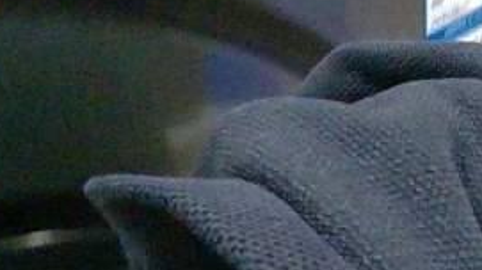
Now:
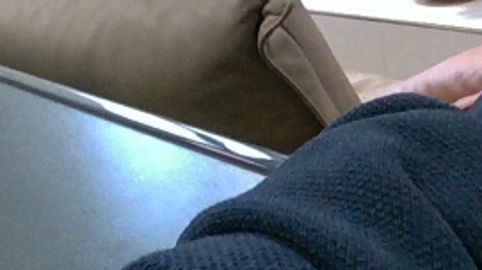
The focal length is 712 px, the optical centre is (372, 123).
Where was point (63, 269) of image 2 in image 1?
out of view
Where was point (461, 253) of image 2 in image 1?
on the gripper
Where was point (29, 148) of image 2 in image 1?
out of view
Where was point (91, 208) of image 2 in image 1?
out of view
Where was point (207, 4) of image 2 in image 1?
out of view
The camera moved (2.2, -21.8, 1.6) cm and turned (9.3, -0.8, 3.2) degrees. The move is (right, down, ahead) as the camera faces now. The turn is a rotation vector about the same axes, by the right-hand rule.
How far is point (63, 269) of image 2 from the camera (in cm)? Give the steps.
Match in image 1: out of view, so can't triangulate
Estimated depth: about 26.3 cm
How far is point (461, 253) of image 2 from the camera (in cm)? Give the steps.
Match in image 1: it moves with the camera, so can't triangulate
Estimated depth: about 7.0 cm
